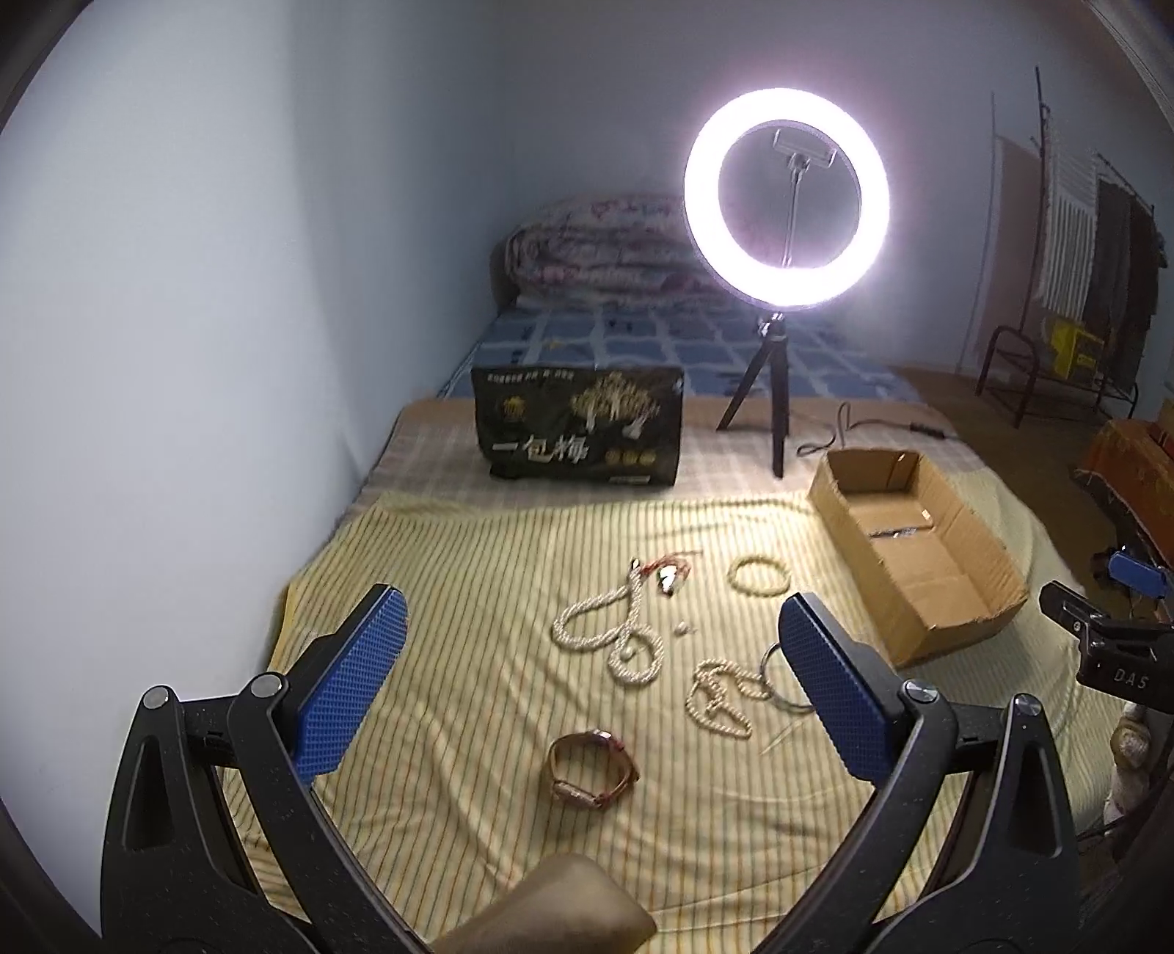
the black snack bag max extent ... 24 centimetres
the black snack bag span across ... 13 centimetres
more remote of the cardboard box near (939, 584) and the tripod ... The tripod
